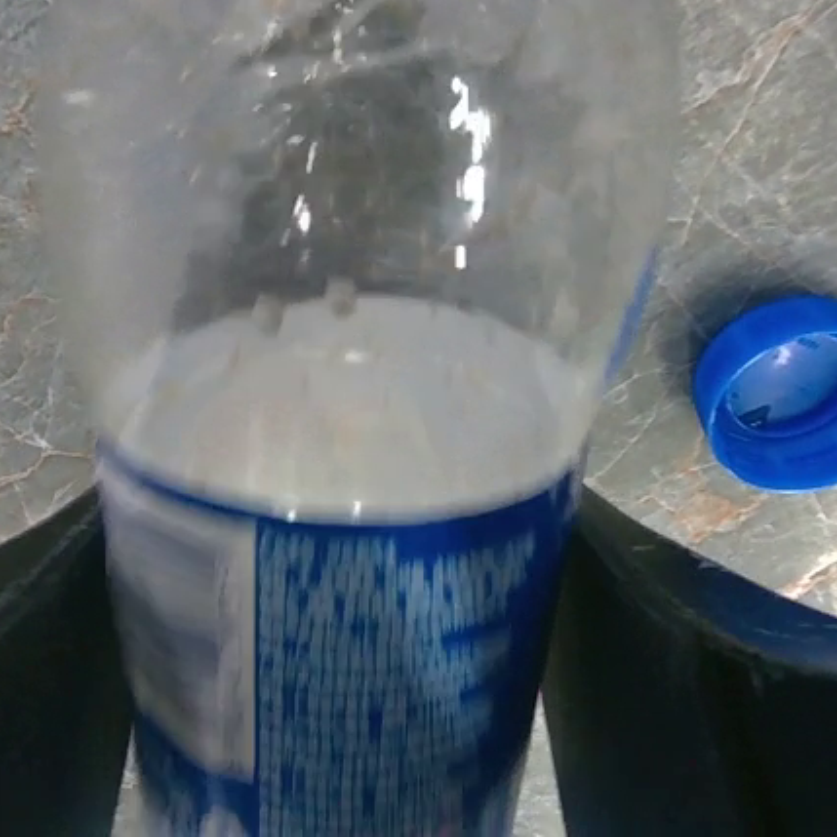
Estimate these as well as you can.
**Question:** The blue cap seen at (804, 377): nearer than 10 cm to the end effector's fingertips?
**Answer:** Yes

